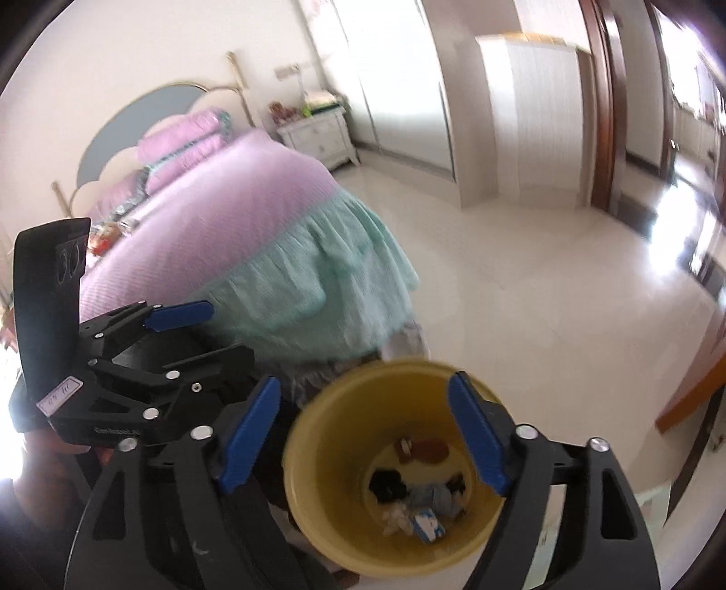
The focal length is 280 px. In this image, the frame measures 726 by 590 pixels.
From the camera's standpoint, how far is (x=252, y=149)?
57.9 cm

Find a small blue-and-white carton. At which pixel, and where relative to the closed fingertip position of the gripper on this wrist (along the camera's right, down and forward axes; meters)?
[429,524], offset (0.106, 0.311, 0.202)

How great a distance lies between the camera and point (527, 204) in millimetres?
1002

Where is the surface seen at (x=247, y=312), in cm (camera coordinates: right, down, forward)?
(-13.3, 0.8, 30.7)

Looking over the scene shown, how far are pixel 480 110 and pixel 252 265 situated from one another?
107.1 centimetres

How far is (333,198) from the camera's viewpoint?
31.7 centimetres

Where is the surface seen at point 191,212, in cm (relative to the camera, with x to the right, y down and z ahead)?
(-20.1, -11.0, 27.2)

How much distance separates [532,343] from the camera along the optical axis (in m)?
0.613

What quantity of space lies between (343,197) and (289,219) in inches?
3.09

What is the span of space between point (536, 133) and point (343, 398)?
3.639 feet

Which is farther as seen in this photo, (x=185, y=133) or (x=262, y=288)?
(x=185, y=133)

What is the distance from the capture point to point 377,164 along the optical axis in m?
1.631

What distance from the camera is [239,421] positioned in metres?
0.081

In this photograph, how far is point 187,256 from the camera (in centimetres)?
25.5

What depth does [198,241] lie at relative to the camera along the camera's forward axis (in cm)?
25.9

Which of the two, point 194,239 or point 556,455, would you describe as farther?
point 194,239

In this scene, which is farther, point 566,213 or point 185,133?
point 185,133

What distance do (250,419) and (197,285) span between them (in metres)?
0.238
